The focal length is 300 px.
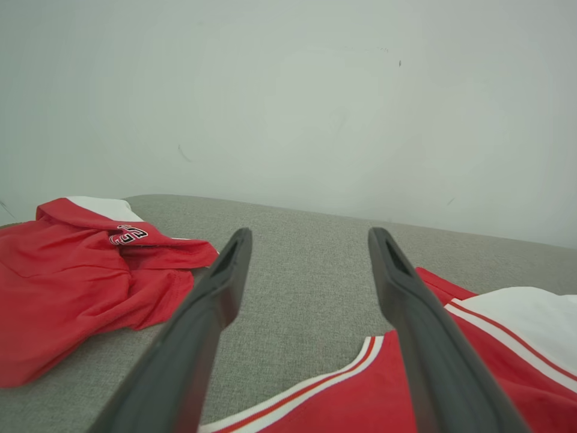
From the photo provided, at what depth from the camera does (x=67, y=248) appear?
270mm

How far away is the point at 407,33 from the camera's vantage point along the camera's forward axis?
1.525ft

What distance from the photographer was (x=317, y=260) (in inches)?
12.86

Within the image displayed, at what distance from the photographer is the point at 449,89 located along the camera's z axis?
1.619 ft

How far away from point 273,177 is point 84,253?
15.16 inches

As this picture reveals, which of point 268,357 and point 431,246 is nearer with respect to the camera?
point 268,357

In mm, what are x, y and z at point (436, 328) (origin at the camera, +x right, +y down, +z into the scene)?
(34, 26, 66)

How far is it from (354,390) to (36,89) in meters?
0.73

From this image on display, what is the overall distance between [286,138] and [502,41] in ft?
1.33

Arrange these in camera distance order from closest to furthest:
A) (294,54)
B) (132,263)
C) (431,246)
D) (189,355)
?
(189,355), (132,263), (431,246), (294,54)

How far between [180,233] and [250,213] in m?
0.10

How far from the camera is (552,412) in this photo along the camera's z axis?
0.516ft

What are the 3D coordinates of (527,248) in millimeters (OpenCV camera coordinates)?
(366, 50, 426)

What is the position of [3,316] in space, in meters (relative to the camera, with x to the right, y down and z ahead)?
(-0.191, 0.067, 0.199)

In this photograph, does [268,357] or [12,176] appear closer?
[268,357]

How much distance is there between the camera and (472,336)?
0.695ft

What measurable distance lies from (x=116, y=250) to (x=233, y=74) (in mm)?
379

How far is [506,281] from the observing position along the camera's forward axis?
329mm

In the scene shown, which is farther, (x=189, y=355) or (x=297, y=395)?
(x=297, y=395)

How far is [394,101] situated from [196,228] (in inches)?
15.74

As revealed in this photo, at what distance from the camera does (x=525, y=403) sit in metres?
0.16

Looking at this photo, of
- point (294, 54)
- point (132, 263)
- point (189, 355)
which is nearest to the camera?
point (189, 355)

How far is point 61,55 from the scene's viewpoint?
1.725 ft
